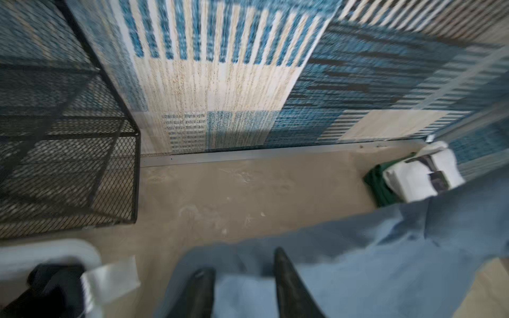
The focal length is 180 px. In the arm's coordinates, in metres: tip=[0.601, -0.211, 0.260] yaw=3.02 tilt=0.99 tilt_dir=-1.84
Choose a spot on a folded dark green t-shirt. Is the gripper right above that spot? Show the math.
Folded dark green t-shirt: at (377, 187)
Going straight down, the gripper lands at: (214, 258)
Error right in the picture ≈ 0.350 m
Error up in the picture ≈ 0.126 m
Picture right, in the arm's axes = (cos(yaw), sin(yaw)) = (cos(3.02), sin(3.02)) = (-0.993, 0.121)
Picture up, in the arm's axes = (-sin(yaw), cos(yaw)) = (-0.121, -0.993)
Move = error right × picture right + error up × picture up = 0.350 × (-0.993, 0.121) + 0.126 × (-0.121, -0.993) = (-0.363, -0.083) m
Goal = tip + move = (0.601, -0.211) + (-0.363, -0.083) = (0.238, -0.294) m
Length of the move = √((-0.363)² + (-0.083)²) = 0.372 m
Lined up (within 0.02 m)? 0.372 ≥ 0.02, so no
